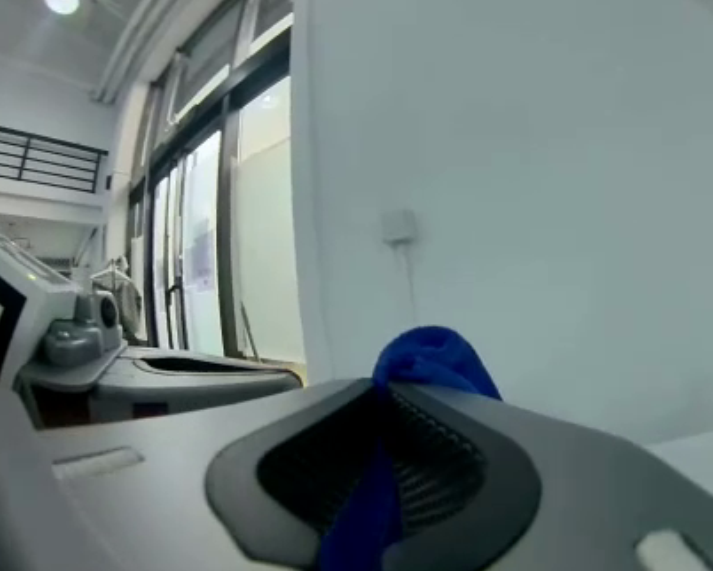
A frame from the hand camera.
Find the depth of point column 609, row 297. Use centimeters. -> That's 42.2 centimetres.
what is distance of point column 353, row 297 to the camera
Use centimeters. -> Close to 76.0 centimetres.
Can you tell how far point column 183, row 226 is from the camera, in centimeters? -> The depth is 200.2 centimetres.
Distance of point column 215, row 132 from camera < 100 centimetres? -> no
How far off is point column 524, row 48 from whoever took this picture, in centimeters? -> 43.8 centimetres or so.
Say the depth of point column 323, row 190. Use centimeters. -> Close to 80.0 centimetres.
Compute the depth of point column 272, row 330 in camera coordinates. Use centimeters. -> Close to 146.8 centimetres.
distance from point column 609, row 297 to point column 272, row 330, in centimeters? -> 144.9 centimetres or so.
